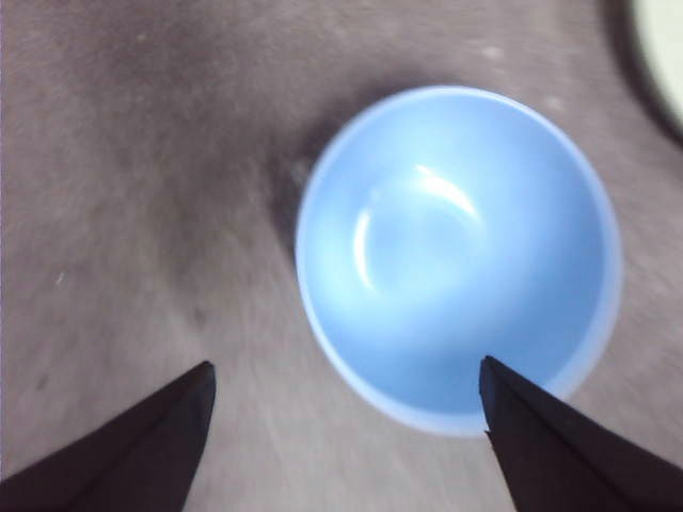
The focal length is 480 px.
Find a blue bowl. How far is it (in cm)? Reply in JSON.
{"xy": [459, 234], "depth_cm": 24.7}
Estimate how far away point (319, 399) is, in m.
0.240
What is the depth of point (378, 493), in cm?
24.1
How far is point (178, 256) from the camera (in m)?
0.234
